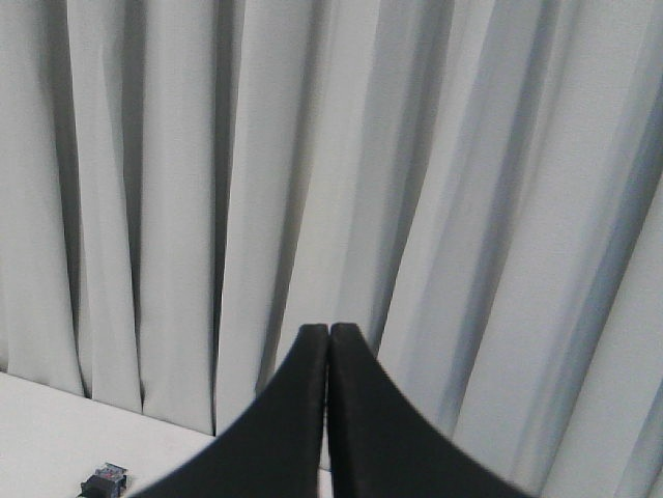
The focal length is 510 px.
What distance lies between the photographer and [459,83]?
512 millimetres

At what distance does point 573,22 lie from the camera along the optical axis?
488 millimetres

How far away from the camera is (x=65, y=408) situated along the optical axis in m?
0.775

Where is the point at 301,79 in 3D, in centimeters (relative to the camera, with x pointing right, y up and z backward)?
(-2.9, 17.5, -56.7)

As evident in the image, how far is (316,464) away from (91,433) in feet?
2.606

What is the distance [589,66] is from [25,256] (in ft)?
2.376

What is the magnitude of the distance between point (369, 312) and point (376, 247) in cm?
8.9

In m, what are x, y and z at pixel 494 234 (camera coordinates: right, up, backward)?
(0.190, 0.002, -0.584)

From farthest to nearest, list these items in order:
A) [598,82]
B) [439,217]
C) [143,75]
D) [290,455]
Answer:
1. [143,75]
2. [439,217]
3. [598,82]
4. [290,455]

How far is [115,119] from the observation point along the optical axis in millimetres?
604

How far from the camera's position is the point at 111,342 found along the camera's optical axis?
2.406 ft

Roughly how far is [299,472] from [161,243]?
0.643 m

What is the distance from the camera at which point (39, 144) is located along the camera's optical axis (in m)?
0.643

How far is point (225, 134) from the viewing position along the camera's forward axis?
2.027ft

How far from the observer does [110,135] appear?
1.990 ft

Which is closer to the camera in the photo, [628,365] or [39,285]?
[628,365]

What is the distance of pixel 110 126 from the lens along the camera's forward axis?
603 mm

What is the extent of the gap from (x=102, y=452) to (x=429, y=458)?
0.763 meters

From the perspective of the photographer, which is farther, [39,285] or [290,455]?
[39,285]

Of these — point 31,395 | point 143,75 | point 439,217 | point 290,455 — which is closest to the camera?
point 290,455

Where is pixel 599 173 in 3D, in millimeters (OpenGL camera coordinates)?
(264, 62, -501)

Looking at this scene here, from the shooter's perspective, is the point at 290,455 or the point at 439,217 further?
the point at 439,217

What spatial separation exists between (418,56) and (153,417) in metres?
0.637
